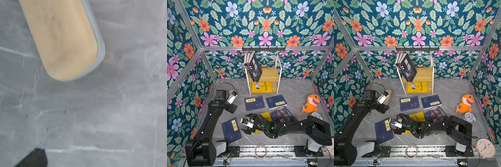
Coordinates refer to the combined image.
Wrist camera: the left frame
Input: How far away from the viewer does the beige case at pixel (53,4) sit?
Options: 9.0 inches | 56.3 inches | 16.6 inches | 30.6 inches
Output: 9.0 inches
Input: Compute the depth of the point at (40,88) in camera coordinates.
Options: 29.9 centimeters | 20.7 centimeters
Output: 29.9 centimeters
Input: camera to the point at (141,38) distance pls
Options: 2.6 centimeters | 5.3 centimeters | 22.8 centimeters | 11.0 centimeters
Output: 22.8 centimeters
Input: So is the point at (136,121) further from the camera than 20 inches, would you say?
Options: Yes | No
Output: No
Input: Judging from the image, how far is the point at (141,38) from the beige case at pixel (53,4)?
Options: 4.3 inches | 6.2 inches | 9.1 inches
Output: 4.3 inches
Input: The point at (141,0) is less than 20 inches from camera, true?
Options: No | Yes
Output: Yes
